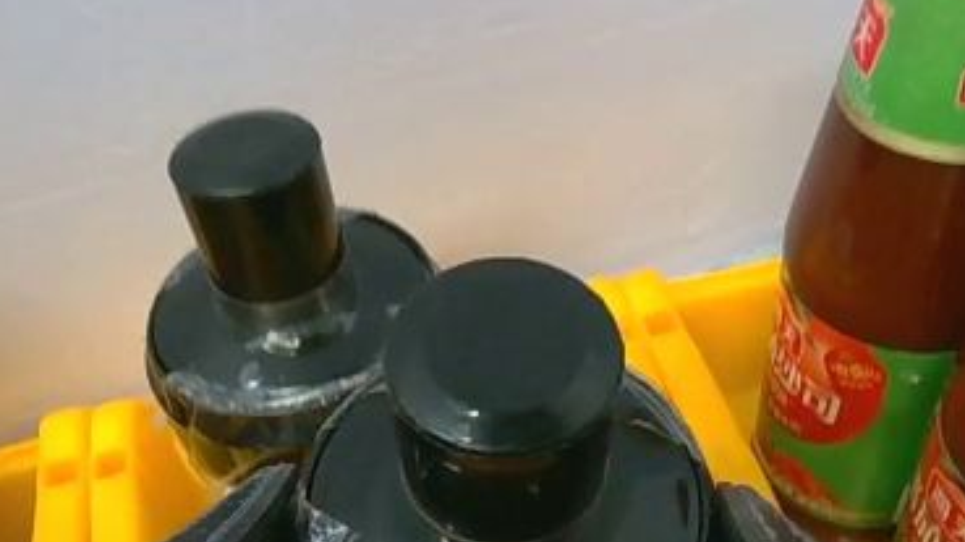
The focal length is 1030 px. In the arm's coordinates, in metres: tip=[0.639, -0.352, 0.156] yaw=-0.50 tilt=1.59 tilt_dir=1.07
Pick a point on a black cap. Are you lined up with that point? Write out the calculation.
Black cap: at (252, 176)
Where the gripper would land if lowered vertically: (518, 502)
Offset right in the picture ≈ -0.043 m
Offset up in the picture ≈ 0.046 m
Picture right, in the arm's axes = (cos(yaw), sin(yaw)) = (cos(-0.50), sin(-0.50)) = (0.878, -0.479)
Picture up, in the arm's axes = (-sin(yaw), cos(yaw)) = (0.479, 0.878)
Move = offset right × picture right + offset up × picture up = -0.043 × (0.878, -0.479) + 0.046 × (0.479, 0.878) = (-0.016, 0.061) m
Target = tip + move = (0.639, -0.352) + (-0.016, 0.061) = (0.623, -0.291) m
Length of the move = √((-0.016)² + 0.061²) = 0.063 m
Lined up (within 0.02 m)? 0.063 ≥ 0.02, so no
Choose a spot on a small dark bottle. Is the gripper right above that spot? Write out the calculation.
Small dark bottle: at (268, 320)
Where the gripper would land if lowered vertically: (518, 502)
Offset right in the picture ≈ -0.045 m
Offset up in the picture ≈ 0.039 m
Picture right, in the arm's axes = (cos(yaw), sin(yaw)) = (cos(-0.50), sin(-0.50)) = (0.878, -0.479)
Picture up, in the arm's axes = (-sin(yaw), cos(yaw)) = (0.479, 0.878)
Move = offset right × picture right + offset up × picture up = -0.045 × (0.878, -0.479) + 0.039 × (0.479, 0.878) = (-0.021, 0.056) m
Target = tip + move = (0.639, -0.352) + (-0.021, 0.056) = (0.618, -0.296) m
Length of the move = √((-0.021)² + 0.056²) = 0.060 m
Lined up (within 0.02 m)? 0.060 ≥ 0.02, so no
